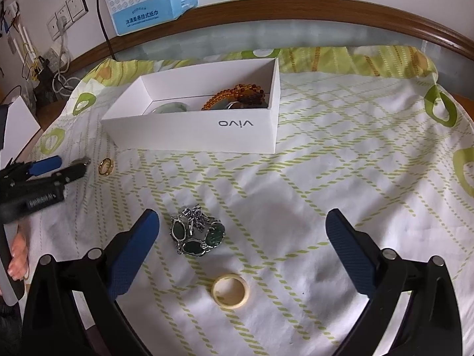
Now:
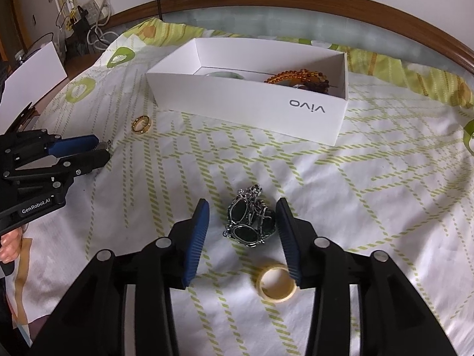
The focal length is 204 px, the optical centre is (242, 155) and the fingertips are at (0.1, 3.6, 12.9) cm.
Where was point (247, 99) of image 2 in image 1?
[186, 128]
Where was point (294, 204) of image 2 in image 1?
[238, 216]
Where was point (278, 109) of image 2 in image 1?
[211, 131]
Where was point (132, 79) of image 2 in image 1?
[95, 124]
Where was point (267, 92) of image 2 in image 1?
[199, 119]
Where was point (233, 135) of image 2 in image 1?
[180, 163]
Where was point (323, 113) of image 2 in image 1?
[251, 127]
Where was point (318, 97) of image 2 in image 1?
[243, 113]
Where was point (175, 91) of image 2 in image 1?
[129, 132]
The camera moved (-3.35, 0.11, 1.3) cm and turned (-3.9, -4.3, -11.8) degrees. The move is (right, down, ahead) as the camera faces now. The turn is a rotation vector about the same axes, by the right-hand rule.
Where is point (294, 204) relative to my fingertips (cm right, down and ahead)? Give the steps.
Match in image 1: (238, 216)
Lens distortion: small
With the camera's turn undone = (238, 216) rotated by (3.9, 4.3, 11.8) degrees = (242, 201)
Parallax in x = 242 - 294 = -52 px
Pixels from centre = 242 - 242 = 0 px
Depth = (focal length * move right - pixels from centre * move ahead) / parallax = (204 * (-3.35) - 0 * 1.3) / (-52) = (-683.4 - 0) / (-52) = -683.4 / (-52) = 13.1 cm
Right of the camera ≈ 3.5 cm
Down from the camera ≈ 3.3 cm
From the fingertips = (right, down, depth) - fingertips = (3.5, 3.3, 13.1) - (0.1, 3.6, 12.9) = (3.4, -0.3, 0.2) cm
If I closed now, would that point be between the fingertips? maybe
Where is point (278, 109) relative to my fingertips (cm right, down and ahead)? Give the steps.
Match in image 1: (211, 131)
Lens distortion: small
With the camera's turn undone = (211, 131) rotated by (3.9, 4.3, 11.8) degrees = (233, 113)
Parallax in x = 233 - 278 = -45 px
Pixels from centre = 233 - 242 = -9 px
Depth = (focal length * move right - pixels from centre * move ahead) / parallax = (204 * (-3.35) - (-9) * 1.3) / (-45) = (-683.4 - (-11.7)) / (-45) = -671.7 / (-45) = 14.9 cm
Right of the camera = (x - centre x) * depth / focal length = (278 - 242) * 14.9 / 204 = 2.6 cm
Down from the camera = (y - centre y) * depth / focal length = (109 - 155) * 14.9 / 204 = -3.4 cm
From the fingertips = (right, down, depth) - fingertips = (2.6, -3.4, 14.9) - (0.1, 3.6, 12.9) = (2.5, -7.0, 2.0) cm
If I closed now, would that point be between the fingertips? no
